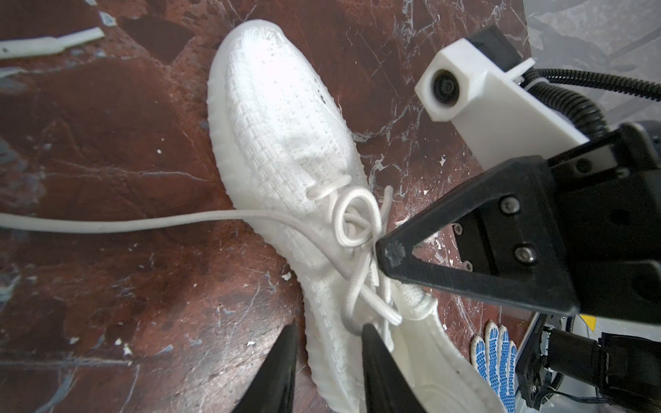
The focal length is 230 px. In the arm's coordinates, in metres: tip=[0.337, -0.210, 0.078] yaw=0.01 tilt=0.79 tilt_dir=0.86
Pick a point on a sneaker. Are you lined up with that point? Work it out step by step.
Sneaker: at (287, 159)
Spot straight below the gripper: (268, 299)
Gap right in the picture ≈ -0.007 m (measured parallel to the ground, though from here the point appears right of the landing spot)
Gap up in the picture ≈ 0.074 m
Picture right, in the arm's axes = (cos(yaw), sin(yaw)) = (cos(0.01), sin(0.01)) = (1.000, 0.010)
Picture up, in the arm's axes = (-sin(yaw), cos(yaw)) = (-0.010, 1.000)
Move = gap right × picture right + gap up × picture up = -0.007 × (1.000, 0.010) + 0.074 × (-0.010, 1.000) = (-0.008, 0.074) m
Target = tip + move = (0.337, -0.210) + (-0.008, 0.074) = (0.329, -0.136) m
Length of the move = √((-0.008)² + 0.074²) = 0.074 m
Lined up (within 0.02 m)? 0.074 ≥ 0.02, so no
